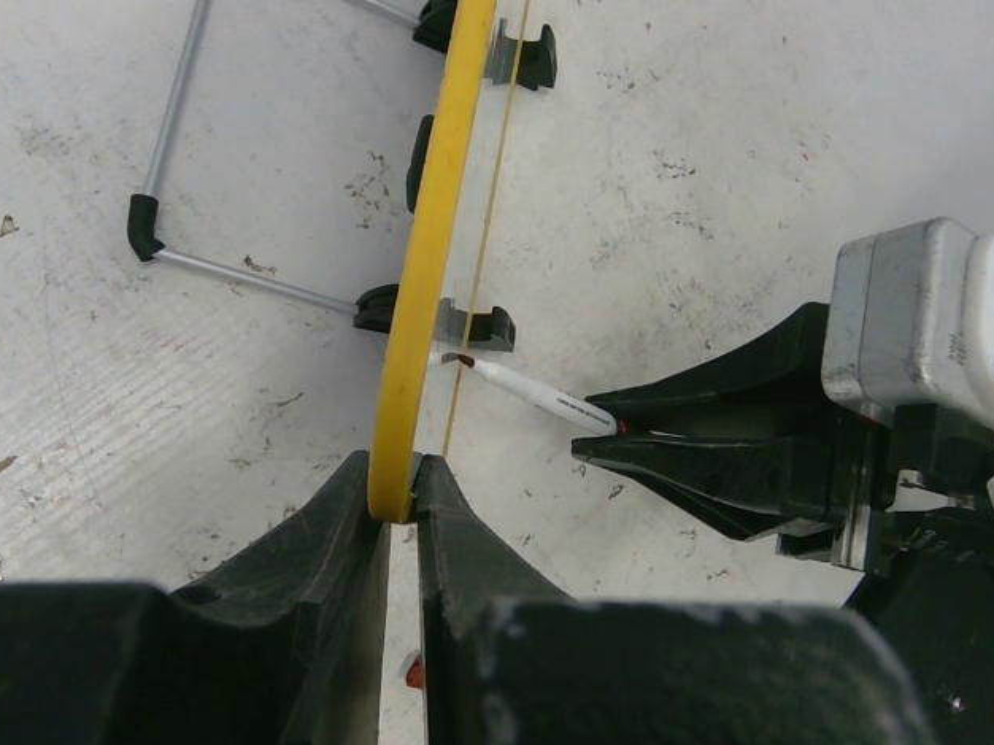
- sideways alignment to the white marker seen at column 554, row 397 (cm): right 5.7
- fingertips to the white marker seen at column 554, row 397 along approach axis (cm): 9.2
